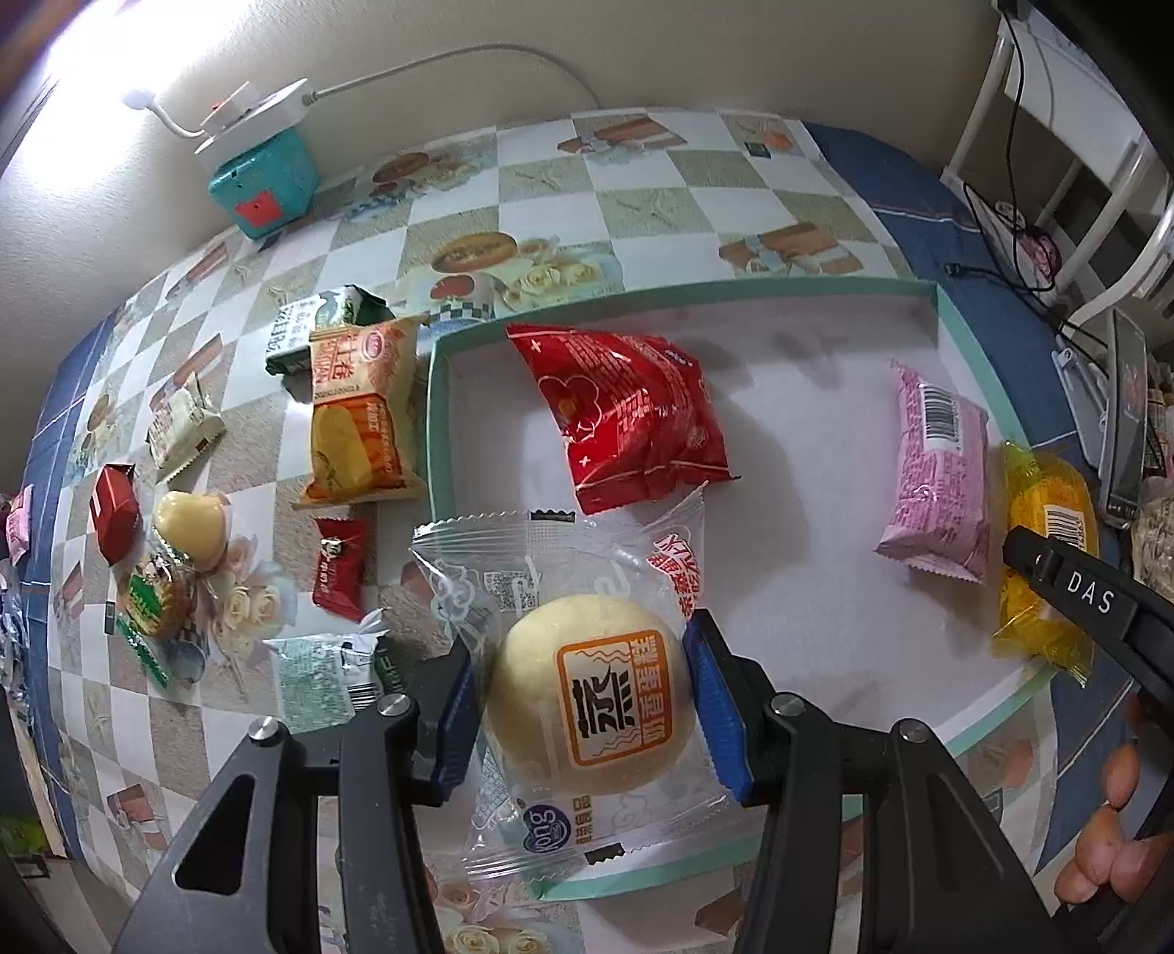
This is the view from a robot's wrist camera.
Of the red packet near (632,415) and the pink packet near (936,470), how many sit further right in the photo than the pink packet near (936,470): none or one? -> none
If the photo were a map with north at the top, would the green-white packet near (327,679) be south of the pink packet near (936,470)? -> yes
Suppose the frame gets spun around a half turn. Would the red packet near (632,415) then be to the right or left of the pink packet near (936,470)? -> right
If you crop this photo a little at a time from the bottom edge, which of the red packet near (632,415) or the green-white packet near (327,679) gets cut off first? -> the green-white packet
